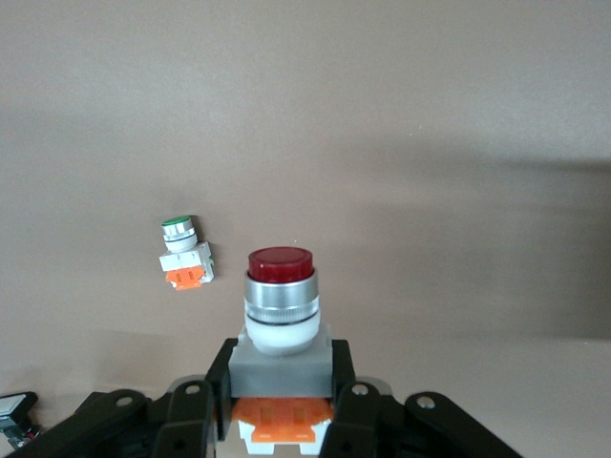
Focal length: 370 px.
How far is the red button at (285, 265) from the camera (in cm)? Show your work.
Actual size ≈ 2.3 cm
Opposite edges: (249, 265), (312, 265)
Apparent size = 312 - 249 = 63 px
Distance = focal length × actual size / apparent size = 370 × 2.3 / 63 = 13.5 cm
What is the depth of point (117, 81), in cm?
31.5
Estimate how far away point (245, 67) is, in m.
0.31
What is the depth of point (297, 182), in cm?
33.2
